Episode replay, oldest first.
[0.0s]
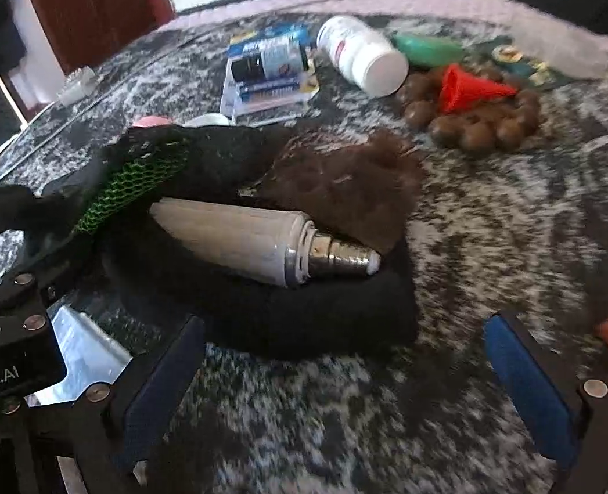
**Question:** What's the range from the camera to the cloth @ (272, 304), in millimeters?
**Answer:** 130

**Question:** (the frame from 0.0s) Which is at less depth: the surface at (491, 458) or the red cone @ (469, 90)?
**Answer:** surface at (491, 458)

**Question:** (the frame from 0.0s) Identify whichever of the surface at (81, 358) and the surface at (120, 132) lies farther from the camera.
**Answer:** surface at (120, 132)

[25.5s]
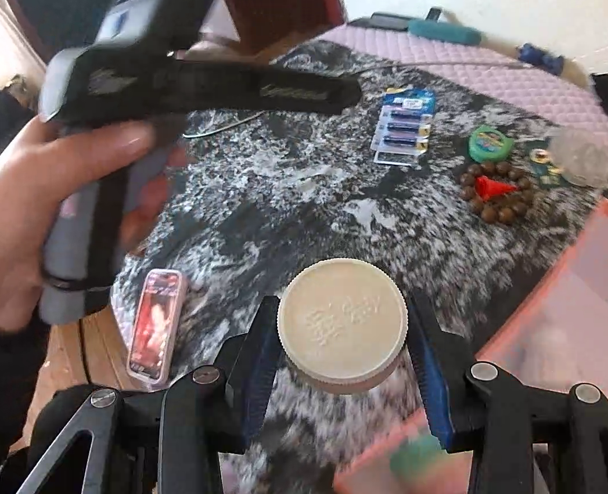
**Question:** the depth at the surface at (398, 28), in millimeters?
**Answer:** 706

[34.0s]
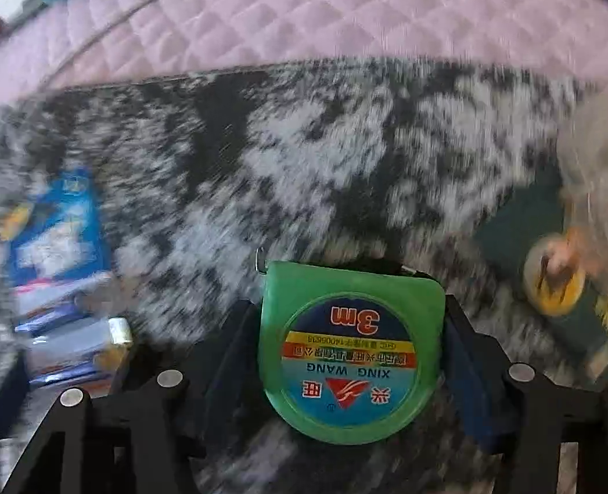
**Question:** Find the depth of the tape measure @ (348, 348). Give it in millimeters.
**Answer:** 96

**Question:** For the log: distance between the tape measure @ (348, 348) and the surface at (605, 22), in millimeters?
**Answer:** 220

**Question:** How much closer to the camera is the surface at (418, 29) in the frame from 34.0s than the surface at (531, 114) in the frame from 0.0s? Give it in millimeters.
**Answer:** 47

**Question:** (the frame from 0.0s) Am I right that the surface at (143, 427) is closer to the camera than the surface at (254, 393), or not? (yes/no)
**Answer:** Yes.

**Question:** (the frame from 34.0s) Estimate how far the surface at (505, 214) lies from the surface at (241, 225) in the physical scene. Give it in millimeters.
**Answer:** 95

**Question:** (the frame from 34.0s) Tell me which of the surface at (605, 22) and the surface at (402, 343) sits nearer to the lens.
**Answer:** surface at (402, 343)

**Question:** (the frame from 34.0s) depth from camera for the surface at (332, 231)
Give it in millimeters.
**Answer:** 123

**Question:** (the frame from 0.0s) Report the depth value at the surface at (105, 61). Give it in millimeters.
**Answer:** 471

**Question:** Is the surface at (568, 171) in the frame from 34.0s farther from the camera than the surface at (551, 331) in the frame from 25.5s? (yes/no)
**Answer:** No.

